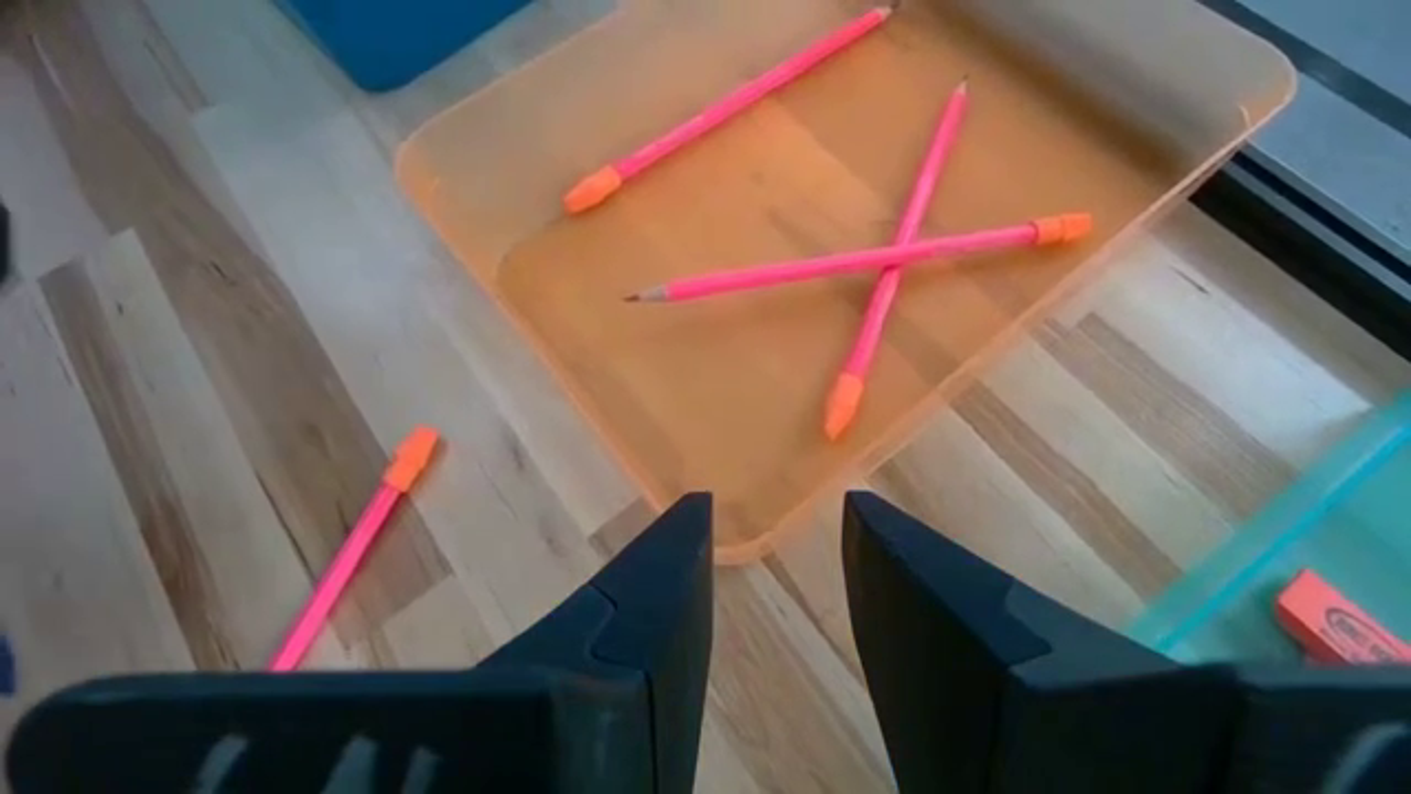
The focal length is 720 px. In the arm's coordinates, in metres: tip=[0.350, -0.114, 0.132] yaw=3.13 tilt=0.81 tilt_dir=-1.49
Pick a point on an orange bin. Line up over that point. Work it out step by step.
Orange bin: at (1125, 87)
Where the gripper would land: (789, 640)
Gap right in the image ≈ 0.145 m
Gap up in the image ≈ 0.212 m
Image right, in the arm's axes = (cos(yaw), sin(yaw)) = (cos(3.13), sin(3.13)) = (-1.000, 0.012)
Image up, in the arm's axes = (-sin(yaw), cos(yaw)) = (-0.012, -1.000)
Move = gap right × image right + gap up × image up = 0.145 × (-1.000, 0.012) + 0.212 × (-0.012, -1.000) = (-0.148, -0.210) m
New position = tip + move = (0.350, -0.114) + (-0.148, -0.210) = (0.202, -0.324) m
Length of the move = √((-0.148)² + (-0.210)²) = 0.257 m
Lined up already (within 0.02 m)? 0.257 ≥ 0.02, so no
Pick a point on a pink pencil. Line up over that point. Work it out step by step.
Pink pencil: at (605, 179)
Where the gripper would land: (789, 640)
Gap right in the image ≈ -0.072 m
Gap up in the image ≈ 0.186 m
Image right, in the arm's axes = (cos(yaw), sin(yaw)) = (cos(3.13), sin(3.13)) = (-1.000, 0.012)
Image up, in the arm's axes = (-sin(yaw), cos(yaw)) = (-0.012, -1.000)
Move = gap right × image right + gap up × image up = -0.072 × (-1.000, 0.012) + 0.186 × (-0.012, -1.000) = (0.070, -0.187) m
New position = tip + move = (0.350, -0.114) + (0.070, -0.187) = (0.420, -0.301) m
Length of the move = √(0.070² + (-0.187)²) = 0.200 m
Lined up already (within 0.02 m)? 0.200 ≥ 0.02, so no
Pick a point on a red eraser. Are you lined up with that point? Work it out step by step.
Red eraser: at (1334, 629)
Where the gripper would land: (789, 640)
Gap right in the image ≈ 0.165 m
Gap up in the image ≈ 0.001 m
Image right, in the arm's axes = (cos(yaw), sin(yaw)) = (cos(3.13), sin(3.13)) = (-1.000, 0.012)
Image up, in the arm's axes = (-sin(yaw), cos(yaw)) = (-0.012, -1.000)
Move = gap right × image right + gap up × image up = 0.165 × (-1.000, 0.012) + 0.001 × (-0.012, -1.000) = (-0.165, 0.001) m
New position = tip + move = (0.350, -0.114) + (-0.165, 0.001) = (0.185, -0.113) m
Length of the move = √((-0.165)² + 0.001²) = 0.165 m
Lined up (within 0.02 m)? 0.165 ≥ 0.02, so no
